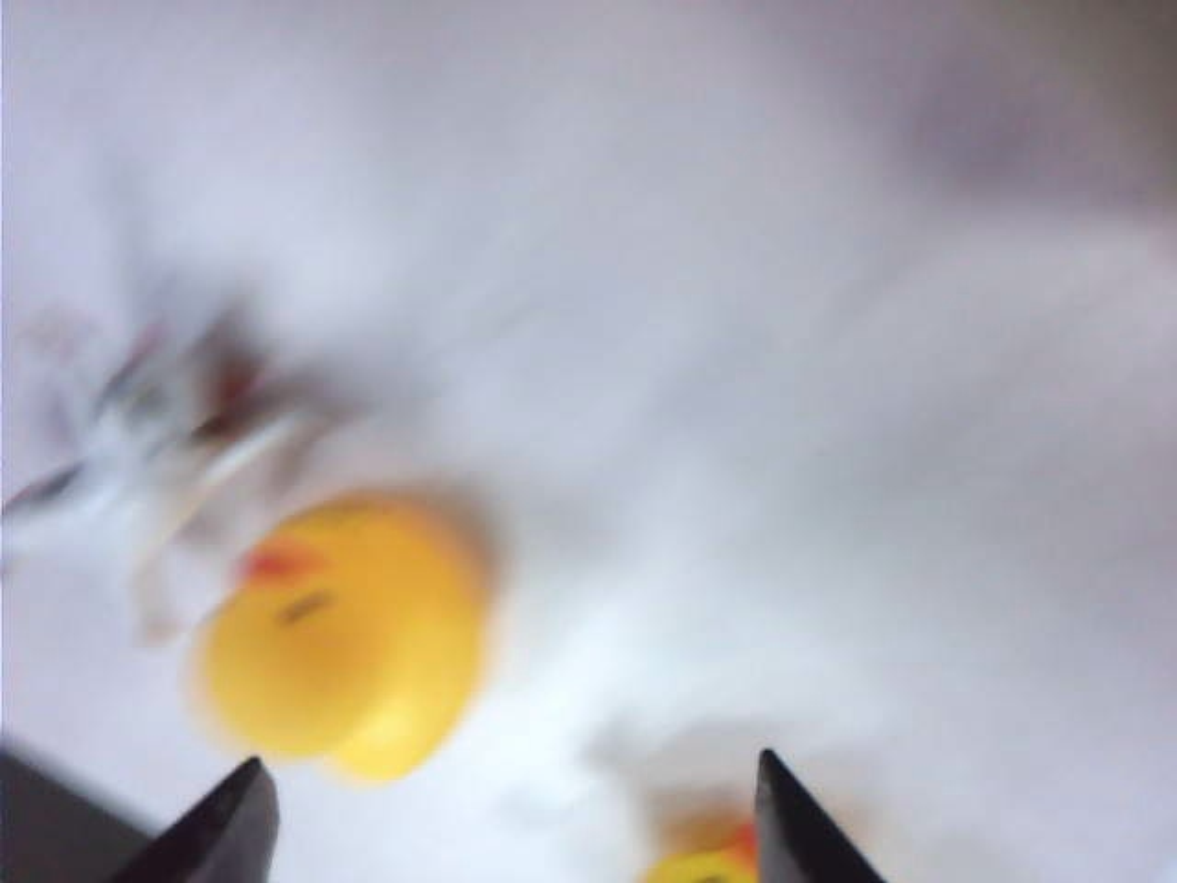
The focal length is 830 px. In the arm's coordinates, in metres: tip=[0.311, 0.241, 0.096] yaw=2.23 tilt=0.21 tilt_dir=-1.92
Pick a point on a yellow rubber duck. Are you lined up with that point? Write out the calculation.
Yellow rubber duck: pixel (341, 653)
Spot straight below the gripper: (593, 523)
Offset right in the picture ≈ -0.031 m
Offset up in the picture ≈ -0.005 m
Picture right, in the arm's axes = (cos(yaw), sin(yaw)) = (cos(2.23), sin(2.23)) = (-0.612, 0.790)
Picture up, in the arm's axes = (-sin(yaw), cos(yaw)) = (-0.790, -0.612)
Move = offset right × picture right + offset up × picture up = -0.031 × (-0.612, 0.790) + (-0.005) × (-0.790, -0.612) = (0.023, -0.021) m
New position = tip + move = (0.311, 0.241) + (0.023, -0.021) = (0.334, 0.220) m
Length of the move = √(0.023² + (-0.021)²) = 0.031 m
Lined up (within 0.02 m)? 0.031 ≥ 0.02, so no
